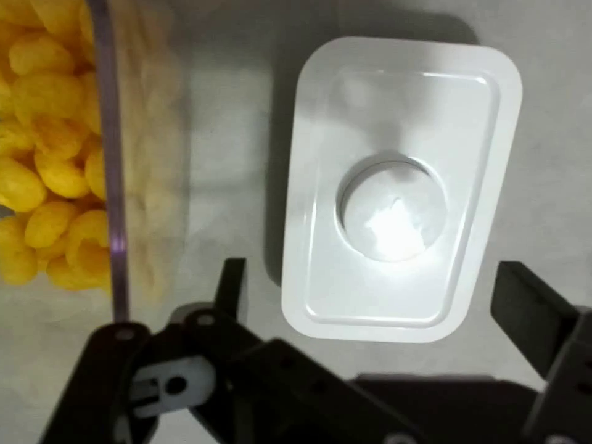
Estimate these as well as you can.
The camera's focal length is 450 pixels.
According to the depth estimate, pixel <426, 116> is 22.6 centimetres from the camera.
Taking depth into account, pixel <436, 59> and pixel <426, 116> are 2.8 centimetres apart.
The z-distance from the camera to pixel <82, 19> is 18.0 centimetres.
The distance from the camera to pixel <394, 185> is 23.0 centimetres.
